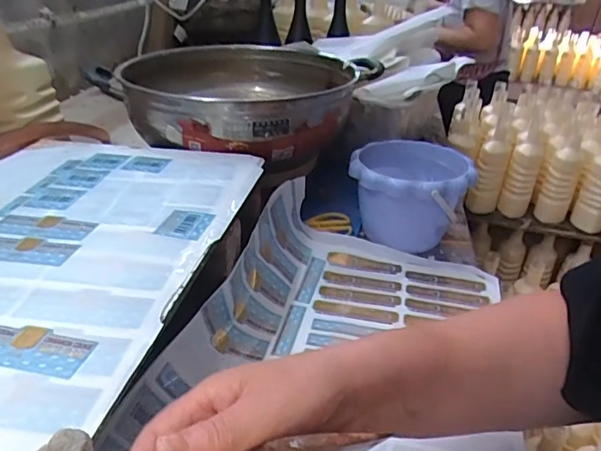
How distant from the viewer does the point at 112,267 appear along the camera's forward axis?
0.400m

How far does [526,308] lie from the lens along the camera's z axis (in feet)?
1.222

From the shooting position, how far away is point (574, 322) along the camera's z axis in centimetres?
34.9

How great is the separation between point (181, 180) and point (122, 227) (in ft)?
0.326

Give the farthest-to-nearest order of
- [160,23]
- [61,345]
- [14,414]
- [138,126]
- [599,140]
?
[599,140], [160,23], [138,126], [61,345], [14,414]

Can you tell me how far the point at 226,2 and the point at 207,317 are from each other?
1214 mm

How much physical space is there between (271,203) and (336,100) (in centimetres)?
15.4

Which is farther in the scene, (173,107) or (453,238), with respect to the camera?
(453,238)

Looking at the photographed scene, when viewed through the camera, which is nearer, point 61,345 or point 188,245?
point 61,345

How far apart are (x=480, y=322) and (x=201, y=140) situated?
37.7 cm

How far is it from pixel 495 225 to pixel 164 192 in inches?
42.17

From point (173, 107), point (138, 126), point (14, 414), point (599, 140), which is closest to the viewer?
point (14, 414)

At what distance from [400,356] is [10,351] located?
244 millimetres

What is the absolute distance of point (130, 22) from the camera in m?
1.295

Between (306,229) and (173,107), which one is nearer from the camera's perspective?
(173,107)

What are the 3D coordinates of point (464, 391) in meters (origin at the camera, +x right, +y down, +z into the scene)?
(0.102, 0.103, 0.322)

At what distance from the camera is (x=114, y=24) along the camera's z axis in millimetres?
1307

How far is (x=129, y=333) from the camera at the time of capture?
337 millimetres

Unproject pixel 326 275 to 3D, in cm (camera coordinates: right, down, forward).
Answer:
(3.2, 6.1, 62.2)

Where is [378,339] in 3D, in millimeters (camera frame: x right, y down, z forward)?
(46, 67, 306)

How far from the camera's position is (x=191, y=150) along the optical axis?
602mm

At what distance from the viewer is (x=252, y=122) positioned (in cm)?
57.7

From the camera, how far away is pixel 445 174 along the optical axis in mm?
712
